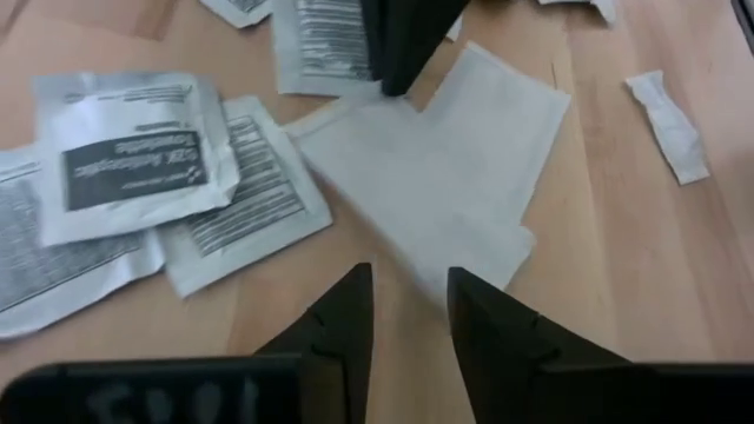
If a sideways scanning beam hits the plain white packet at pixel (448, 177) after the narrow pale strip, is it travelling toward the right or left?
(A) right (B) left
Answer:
(B)
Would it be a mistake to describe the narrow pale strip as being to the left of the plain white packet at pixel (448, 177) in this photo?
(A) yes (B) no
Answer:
(A)
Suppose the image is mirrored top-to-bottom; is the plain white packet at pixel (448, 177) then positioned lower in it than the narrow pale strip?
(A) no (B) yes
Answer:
(A)
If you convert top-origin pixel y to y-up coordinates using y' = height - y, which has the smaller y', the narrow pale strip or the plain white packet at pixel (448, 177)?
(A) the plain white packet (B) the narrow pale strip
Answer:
(A)
